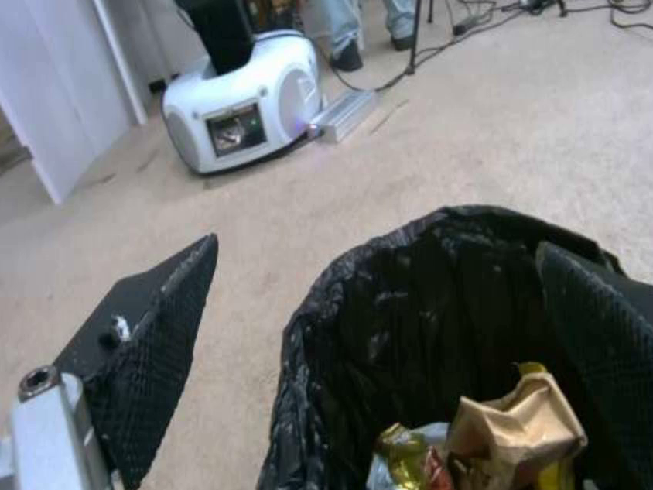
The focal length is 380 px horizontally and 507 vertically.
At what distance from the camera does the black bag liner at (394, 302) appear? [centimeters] 34.8 centimeters
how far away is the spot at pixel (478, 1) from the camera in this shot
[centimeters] 214.0 centimeters
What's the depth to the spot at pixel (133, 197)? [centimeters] 139.9 centimeters
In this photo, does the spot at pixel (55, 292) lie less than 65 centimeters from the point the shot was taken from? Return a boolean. false
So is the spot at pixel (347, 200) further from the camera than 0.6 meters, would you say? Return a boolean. true
